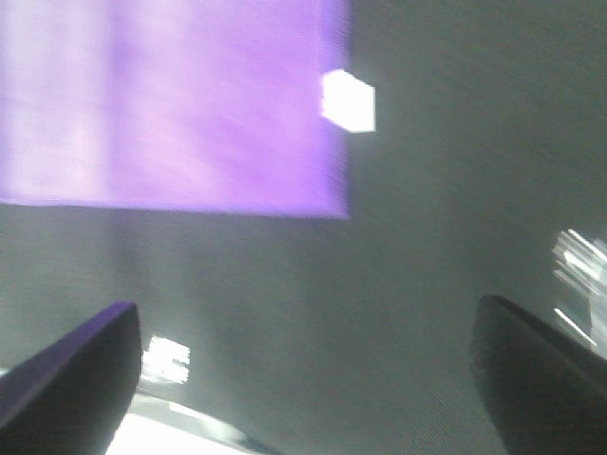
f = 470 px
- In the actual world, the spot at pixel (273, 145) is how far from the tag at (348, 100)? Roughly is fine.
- I'd say 55 millimetres.
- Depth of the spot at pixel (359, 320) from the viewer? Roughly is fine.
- Its depth is about 282 millimetres.
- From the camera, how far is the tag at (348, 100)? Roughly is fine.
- Its depth is about 279 millimetres.
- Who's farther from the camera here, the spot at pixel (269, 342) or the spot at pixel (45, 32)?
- Probably the spot at pixel (45, 32).
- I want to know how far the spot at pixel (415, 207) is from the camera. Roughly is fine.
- Somewhere near 265 millimetres.
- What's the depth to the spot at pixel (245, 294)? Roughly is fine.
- Roughly 315 millimetres.
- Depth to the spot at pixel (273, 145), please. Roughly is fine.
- The camera is 300 millimetres from the spot at pixel (273, 145).
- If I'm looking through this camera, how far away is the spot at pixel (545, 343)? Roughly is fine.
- Depth: 92 millimetres.
